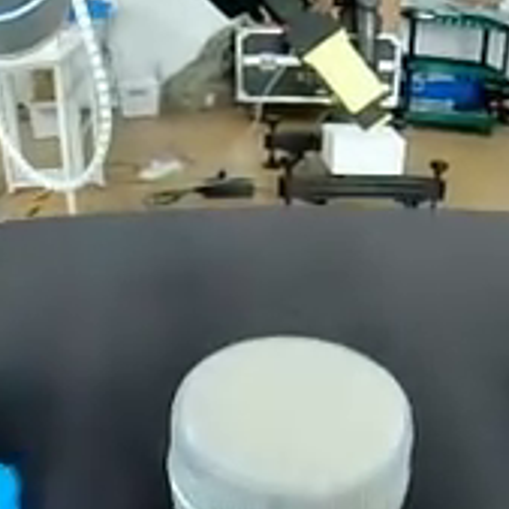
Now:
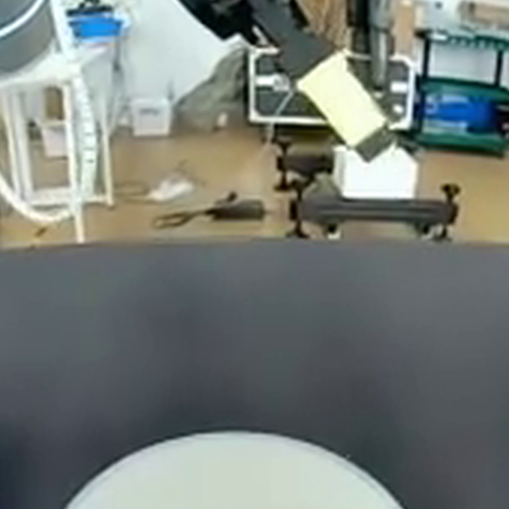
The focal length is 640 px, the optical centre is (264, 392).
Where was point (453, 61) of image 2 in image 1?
[439, 40]
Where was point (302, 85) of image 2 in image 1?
[309, 60]
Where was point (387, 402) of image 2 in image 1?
[384, 351]
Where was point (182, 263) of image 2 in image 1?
[183, 228]
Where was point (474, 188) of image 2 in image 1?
[462, 164]
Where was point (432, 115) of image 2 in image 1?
[418, 94]
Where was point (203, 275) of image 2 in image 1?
[206, 240]
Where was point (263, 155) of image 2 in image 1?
[251, 133]
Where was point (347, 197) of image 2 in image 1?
[336, 173]
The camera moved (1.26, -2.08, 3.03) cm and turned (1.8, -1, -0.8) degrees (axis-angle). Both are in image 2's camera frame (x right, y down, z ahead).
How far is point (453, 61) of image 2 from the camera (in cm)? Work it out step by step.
Same point in image 1: (439, 40)
Lens distortion: too large to triangulate
Depth by eye ≈ 357.5 cm
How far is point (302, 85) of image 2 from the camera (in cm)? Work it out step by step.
Same point in image 1: (309, 60)
Lens distortion: too large to triangulate
Depth by eye ≈ 26.4 cm
